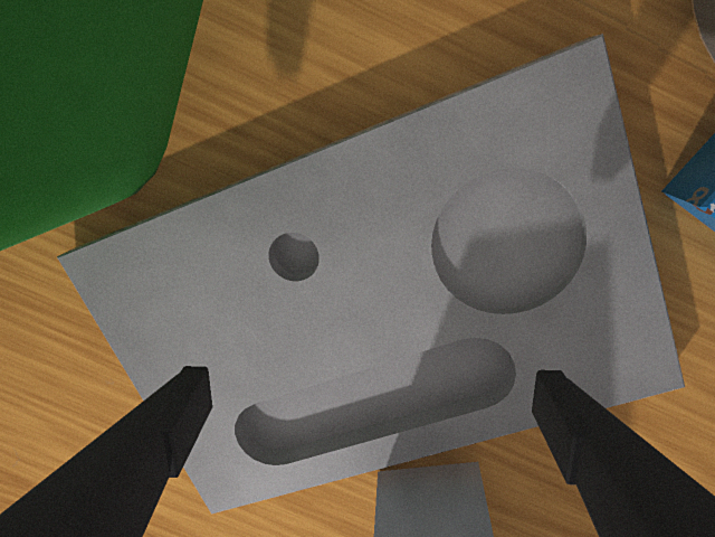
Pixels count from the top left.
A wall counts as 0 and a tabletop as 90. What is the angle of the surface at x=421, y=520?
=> 0°.
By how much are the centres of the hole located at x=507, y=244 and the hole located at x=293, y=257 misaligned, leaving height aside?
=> 2 inches.
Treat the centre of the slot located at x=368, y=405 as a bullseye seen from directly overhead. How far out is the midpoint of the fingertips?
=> 1 inch.
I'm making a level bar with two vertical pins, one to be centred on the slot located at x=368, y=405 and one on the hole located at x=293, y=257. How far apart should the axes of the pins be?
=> 2 inches.
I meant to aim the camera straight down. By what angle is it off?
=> 20°.
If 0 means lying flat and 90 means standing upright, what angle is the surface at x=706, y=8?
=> 90°.
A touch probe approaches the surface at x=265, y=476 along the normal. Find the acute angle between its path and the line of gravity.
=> 0°.
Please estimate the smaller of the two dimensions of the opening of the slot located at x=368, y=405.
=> 1 inch.
